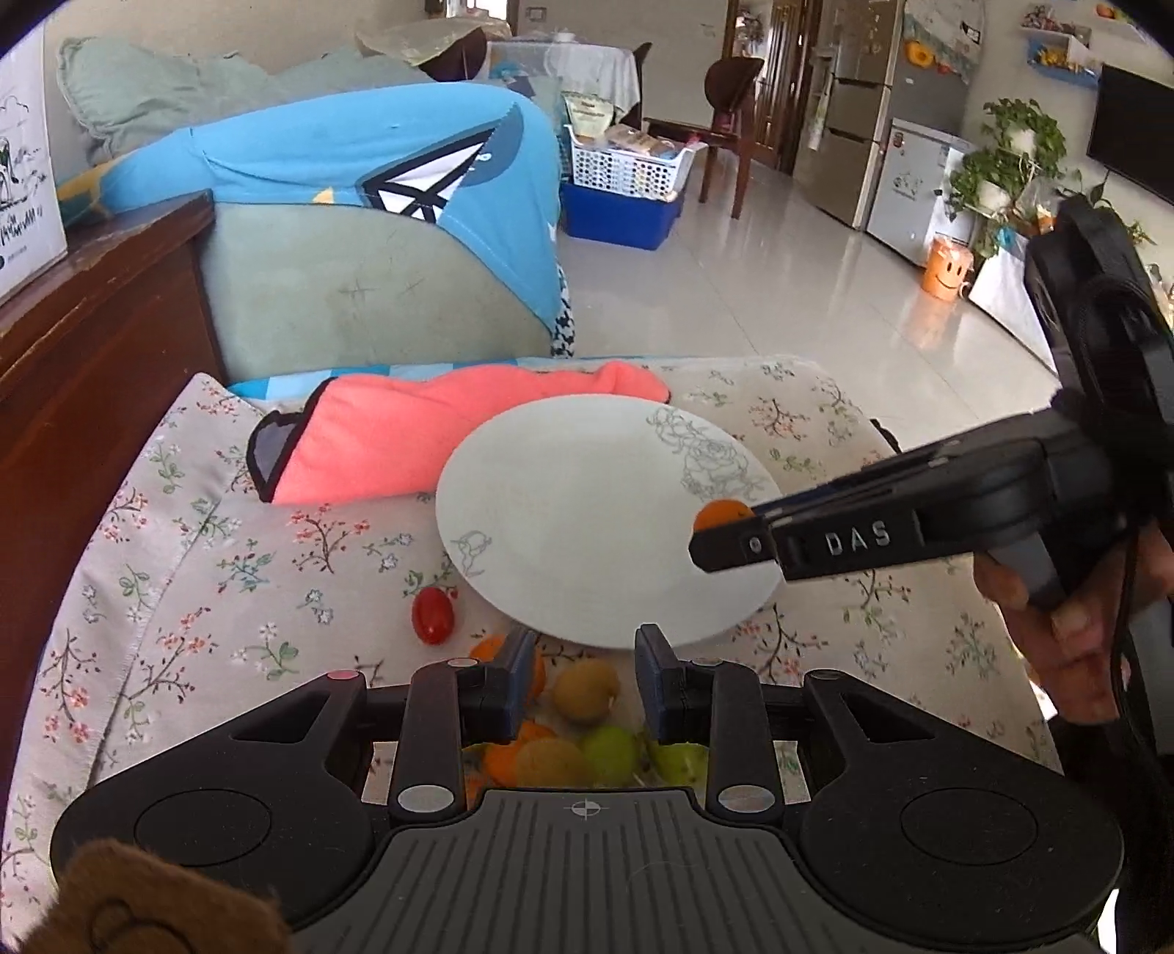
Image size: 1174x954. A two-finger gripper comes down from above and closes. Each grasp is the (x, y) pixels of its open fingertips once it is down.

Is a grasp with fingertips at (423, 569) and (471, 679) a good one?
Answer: Yes

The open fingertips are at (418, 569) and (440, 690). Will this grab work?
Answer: Yes

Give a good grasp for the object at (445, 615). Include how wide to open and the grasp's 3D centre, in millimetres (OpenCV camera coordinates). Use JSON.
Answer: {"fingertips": [[397, 587], [472, 669]], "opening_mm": 62, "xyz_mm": [-75, 57, 253]}

